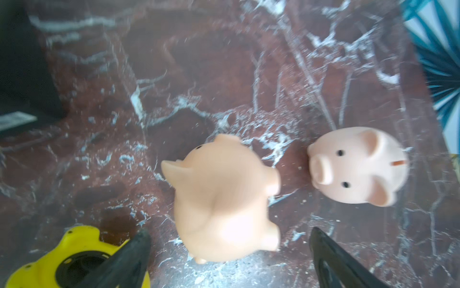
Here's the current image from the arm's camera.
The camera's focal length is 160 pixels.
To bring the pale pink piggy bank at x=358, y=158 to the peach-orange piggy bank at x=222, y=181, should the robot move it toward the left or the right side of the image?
left
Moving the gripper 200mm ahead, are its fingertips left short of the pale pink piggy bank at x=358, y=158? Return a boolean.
false
